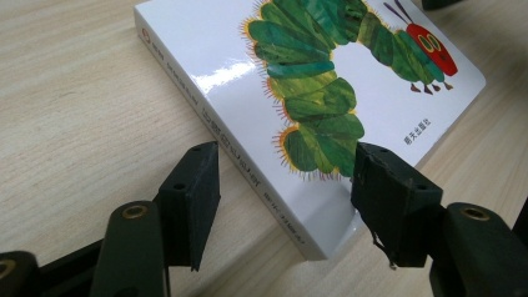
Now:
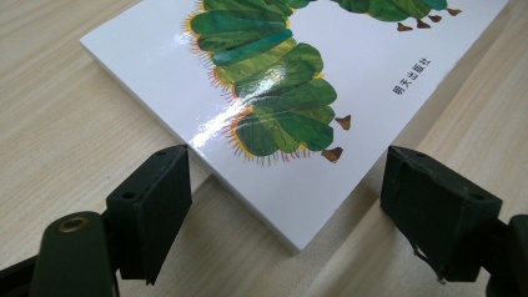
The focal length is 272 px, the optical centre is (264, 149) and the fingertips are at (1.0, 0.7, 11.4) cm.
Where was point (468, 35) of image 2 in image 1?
[455, 109]
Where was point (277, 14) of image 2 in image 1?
[323, 44]
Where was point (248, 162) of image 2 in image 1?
[292, 174]
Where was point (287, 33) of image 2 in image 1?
[330, 65]
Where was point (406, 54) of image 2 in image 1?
[415, 112]
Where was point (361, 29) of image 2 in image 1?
[385, 80]
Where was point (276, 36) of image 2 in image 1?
[321, 65]
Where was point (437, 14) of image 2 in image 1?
[437, 84]
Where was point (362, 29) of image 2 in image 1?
[386, 80]
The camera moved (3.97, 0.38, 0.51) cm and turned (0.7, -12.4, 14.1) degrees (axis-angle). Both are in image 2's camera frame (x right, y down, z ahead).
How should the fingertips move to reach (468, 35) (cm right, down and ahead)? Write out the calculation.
In image 1: (455, 109)
Lens distortion: small
Corrected for the turn = (455, 109) rotated by (-0.7, 12.4, -14.1) degrees = (539, 42)
Parallax in x = 539 - 468 = 71 px
Pixels from centre = 539 - 264 = 275 px
Depth = (focal length * move right - pixels from centre * move ahead) / parallax = (272 * 3.97 - 275 * 0.51) / 71 = (1079.84 - 140.25) / 71 = 939.59 / 71 = 13.2 cm
Right of the camera = (x - centre x) * depth / focal length = (468 - 264) * 13.2 / 272 = 9.9 cm
Down from the camera = (y - centre y) * depth / focal length = (35 - 149) * 13.2 / 272 = -5.5 cm
From the fingertips = (right, down, depth) - fingertips = (9.9, -5.5, 13.2) - (1.0, 0.7, 11.4) = (8.9, -6.2, 1.8) cm
Between the fingers? no
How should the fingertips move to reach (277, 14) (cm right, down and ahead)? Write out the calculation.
In image 1: (323, 44)
Lens distortion: small
Corrected for the turn = (323, 44) rotated by (-0.7, 12.4, -14.1) degrees = (358, 22)
Parallax in x = 358 - 277 = 81 px
Pixels from centre = 358 - 264 = 94 px
Depth = (focal length * move right - pixels from centre * move ahead) / parallax = (272 * 3.97 - 94 * 0.51) / 81 = (1079.84 - 47.94) / 81 = 1031.9 / 81 = 12.7 cm
Right of the camera = (x - centre x) * depth / focal length = (277 - 264) * 12.7 / 272 = 0.6 cm
Down from the camera = (y - centre y) * depth / focal length = (14 - 149) * 12.7 / 272 = -6.3 cm
From the fingertips = (right, down, depth) - fingertips = (0.6, -6.3, 12.7) - (1.0, 0.7, 11.4) = (-0.4, -7.0, 1.3) cm
Between the fingers? no
